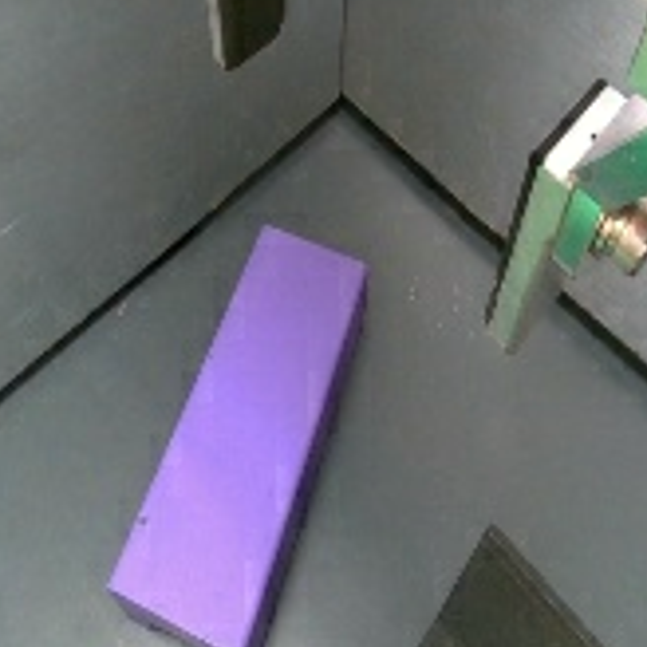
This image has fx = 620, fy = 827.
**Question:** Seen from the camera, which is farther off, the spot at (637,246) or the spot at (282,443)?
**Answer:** The spot at (282,443) is more distant.

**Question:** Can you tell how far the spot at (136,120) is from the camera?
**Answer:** About 33.4 cm.

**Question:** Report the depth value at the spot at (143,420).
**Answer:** Depth: 31.3 cm.

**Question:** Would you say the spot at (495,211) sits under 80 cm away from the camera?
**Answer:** Yes.

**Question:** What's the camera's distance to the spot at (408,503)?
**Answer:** Maybe 29.5 cm.

